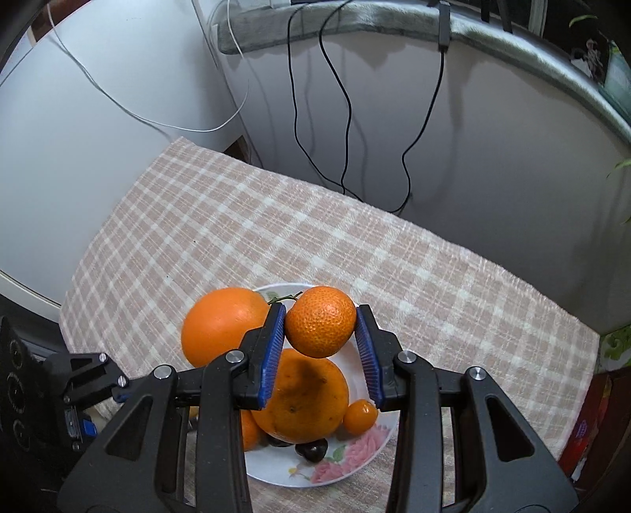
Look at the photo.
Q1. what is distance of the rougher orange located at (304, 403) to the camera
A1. 13.1 cm or so.

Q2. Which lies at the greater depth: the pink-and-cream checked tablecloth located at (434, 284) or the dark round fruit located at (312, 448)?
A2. The pink-and-cream checked tablecloth is deeper.

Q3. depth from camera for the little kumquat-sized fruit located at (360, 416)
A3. Close to 14.0 cm.

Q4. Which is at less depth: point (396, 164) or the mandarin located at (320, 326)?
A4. Going with the mandarin located at (320, 326).

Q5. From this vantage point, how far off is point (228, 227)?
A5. About 28.1 cm.

